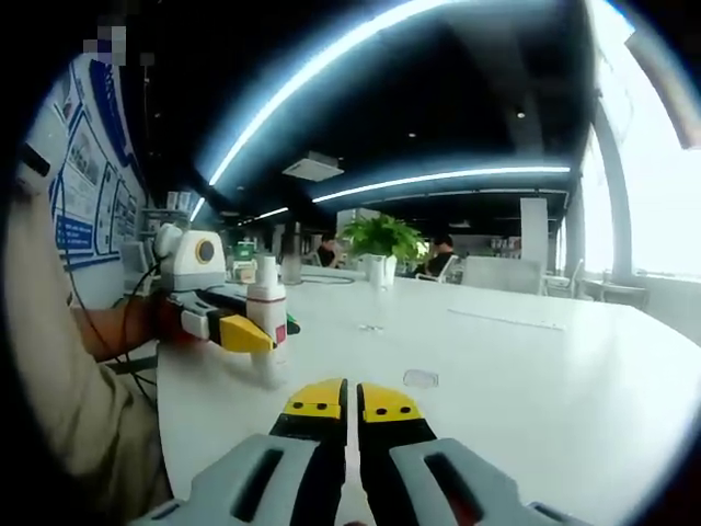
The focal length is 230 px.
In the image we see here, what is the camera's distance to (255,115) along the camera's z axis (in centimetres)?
243.7

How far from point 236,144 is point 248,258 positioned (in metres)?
3.329

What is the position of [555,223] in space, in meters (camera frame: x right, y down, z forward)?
(4.894, -1.204, 4.227)

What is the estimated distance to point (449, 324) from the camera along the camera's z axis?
41.8 cm

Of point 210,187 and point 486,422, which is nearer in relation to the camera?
point 486,422

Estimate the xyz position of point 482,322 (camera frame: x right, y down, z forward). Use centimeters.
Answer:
(25.6, 10.9, 43.5)

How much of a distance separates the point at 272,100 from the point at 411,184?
11.172ft

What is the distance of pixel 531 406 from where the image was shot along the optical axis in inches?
5.44

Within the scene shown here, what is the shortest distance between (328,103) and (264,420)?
311.8 cm

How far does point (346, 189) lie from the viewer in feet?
16.329

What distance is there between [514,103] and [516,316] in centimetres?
275.2

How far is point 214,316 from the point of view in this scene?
0.165 metres

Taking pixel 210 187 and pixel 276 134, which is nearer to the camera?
pixel 276 134

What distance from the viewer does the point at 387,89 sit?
2012mm

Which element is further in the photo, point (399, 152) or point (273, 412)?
point (399, 152)

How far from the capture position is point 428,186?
4.715 meters

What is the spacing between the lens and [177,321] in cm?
17.4
